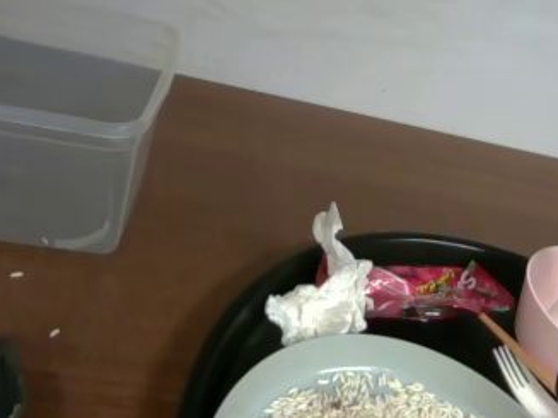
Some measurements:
Prompt: If a person described the white tissue at 318,311 as being to the left of the red snack wrapper at 408,287 here, did they get it right?
A. no
B. yes
Response: B. yes

Prompt: Would the left-right distance between the white tissue at 318,311 and the red snack wrapper at 408,287 start shrinking if the white tissue at 318,311 rolled toward the left of the picture?
A. yes
B. no
Response: B. no

